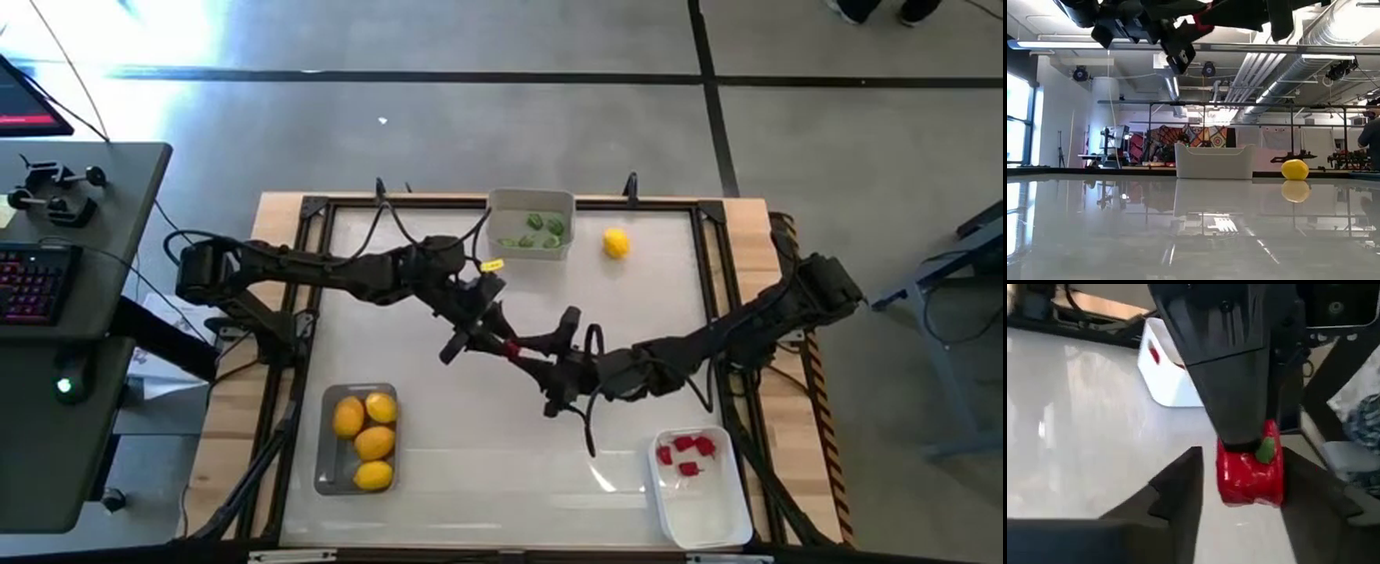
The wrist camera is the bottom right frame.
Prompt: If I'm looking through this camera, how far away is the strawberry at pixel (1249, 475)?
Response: Roughly 9.2 cm

